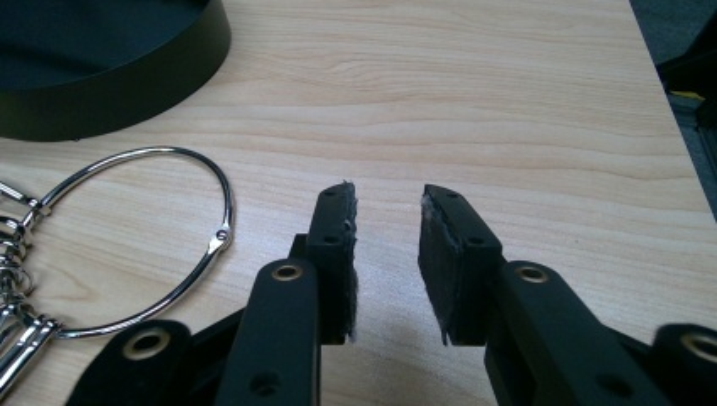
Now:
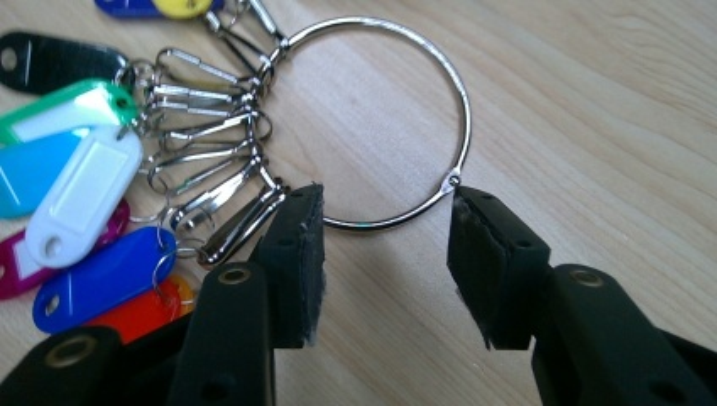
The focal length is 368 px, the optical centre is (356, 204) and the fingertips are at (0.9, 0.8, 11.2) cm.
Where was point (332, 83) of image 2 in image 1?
[96, 214]
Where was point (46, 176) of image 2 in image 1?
out of view
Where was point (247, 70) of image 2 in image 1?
[4, 240]
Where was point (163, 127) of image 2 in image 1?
out of view
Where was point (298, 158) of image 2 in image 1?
[69, 289]
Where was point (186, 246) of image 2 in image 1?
out of view
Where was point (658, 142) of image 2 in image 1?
[402, 126]
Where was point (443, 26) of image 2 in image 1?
[190, 132]
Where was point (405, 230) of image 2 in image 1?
[192, 301]
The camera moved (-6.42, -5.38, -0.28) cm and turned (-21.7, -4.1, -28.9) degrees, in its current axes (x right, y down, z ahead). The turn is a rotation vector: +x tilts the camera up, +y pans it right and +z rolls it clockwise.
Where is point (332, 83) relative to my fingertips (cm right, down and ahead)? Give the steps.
Match in image 1: (96, 214)
Lens distortion: small
Corrected for the turn = (96, 214) rotated by (21.7, 4.1, 28.9) degrees = (168, -59)
Disparity in x = 168 - 332 = -164 px
Pixels from centre = 168 - 356 = -188 px
Depth = (focal length * move right - pixels from centre * move ahead) / disparity = (368 * (-6.42) - (-188) * (-0.28)) / (-164) = (-2362.56 - 52.64) / (-164) = -2415.2 / (-164) = 14.7 cm
Right of the camera = (x - centre x) * depth / focal length = (332 - 356) * 14.7 / 368 = -1.0 cm
Down from the camera = (y - centre y) * depth / focal length = (83 - 204) * 14.7 / 368 = -4.8 cm
From the fingertips = (right, down, depth) - fingertips = (-1.0, -4.8, 14.7) - (0.9, 0.8, 11.2) = (-1.9, -5.6, 3.5) cm
Between the fingers? no
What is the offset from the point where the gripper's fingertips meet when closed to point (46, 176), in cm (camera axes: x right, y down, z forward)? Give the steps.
Match in image 1: out of view, so can't triangulate
Depth ≈ 11.8 cm
Right of the camera ≈ -10.1 cm
Down from the camera ≈ -0.9 cm
From the fingertips = (right, down, depth) - fingertips = (-10.1, -0.9, 11.8) - (0.9, 0.8, 11.2) = (-11.0, -1.7, 0.6) cm
Between the fingers? no
